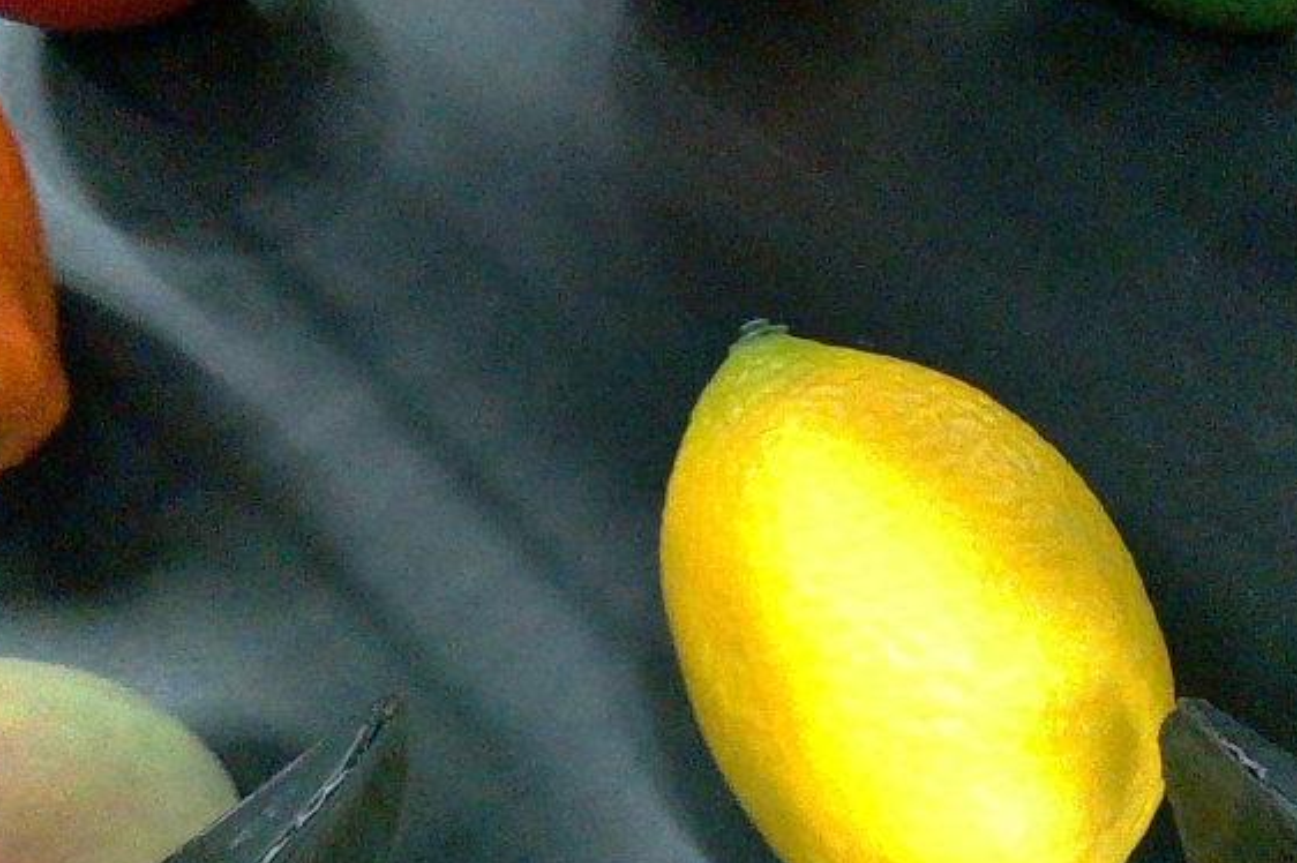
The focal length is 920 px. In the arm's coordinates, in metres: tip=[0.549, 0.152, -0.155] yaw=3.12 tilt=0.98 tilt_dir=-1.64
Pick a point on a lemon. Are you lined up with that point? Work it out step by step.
Lemon: at (912, 640)
Where the gripper would land if it went straight down: (762, 753)
Offset right in the picture ≈ 0.016 m
Offset up in the picture ≈ 0.011 m
Picture right, in the arm's axes = (cos(yaw), sin(yaw)) = (cos(3.12), sin(3.12)) = (-1.000, 0.022)
Picture up, in the arm's axes = (-sin(yaw), cos(yaw)) = (-0.022, -1.000)
Move = offset right · picture right + offset up · picture up = 0.016 · (-1.000, 0.022) + 0.011 · (-0.022, -1.000) = (-0.016, -0.011) m
Goal = tip + move = (0.549, 0.152) + (-0.016, -0.011) = (0.533, 0.141) m
Length of the move = √((-0.016)² + (-0.011)²) = 0.019 m
Lined up (within 0.02 m)? 0.019 < 0.02, so yes
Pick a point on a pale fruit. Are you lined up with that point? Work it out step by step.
Pale fruit: at (58, 818)
Where the gripper would land if it went straight down: (762, 753)
Offset right in the picture ≈ -0.081 m
Offset up in the picture ≈ -0.009 m
Picture right, in the arm's axes = (cos(yaw), sin(yaw)) = (cos(3.12), sin(3.12)) = (-1.000, 0.022)
Picture up, in the arm's axes = (-sin(yaw), cos(yaw)) = (-0.022, -1.000)
Move = offset right · picture right + offset up · picture up = -0.081 · (-1.000, 0.022) + (-0.009) · (-0.022, -1.000) = (0.081, 0.007) m
Goal = tip + move = (0.549, 0.152) + (0.081, 0.007) = (0.630, 0.159) m
Length of the move = √(0.081² + 0.007²) = 0.081 m
Lined up (within 0.02 m)? 0.081 ≥ 0.02, so no
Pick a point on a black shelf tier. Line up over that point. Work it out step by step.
Black shelf tier: at (430, 423)
Where the gripper would land if it went straight down: (762, 753)
Offset right in the picture ≈ -0.060 m
Offset up in the picture ≈ 0.075 m
Picture right, in the arm's axes = (cos(yaw), sin(yaw)) = (cos(3.12), sin(3.12)) = (-1.000, 0.022)
Picture up, in the arm's axes = (-sin(yaw), cos(yaw)) = (-0.022, -1.000)
Move = offset right · picture right + offset up · picture up = -0.060 · (-1.000, 0.022) + 0.075 · (-0.022, -1.000) = (0.058, -0.076) m
Goal = tip + move = (0.549, 0.152) + (0.058, -0.076) = (0.607, 0.076) m
Length of the move = √(0.058² + (-0.076)²) = 0.096 m
Lined up to begin with (within 0.02 m)? 0.096 ≥ 0.02, so no
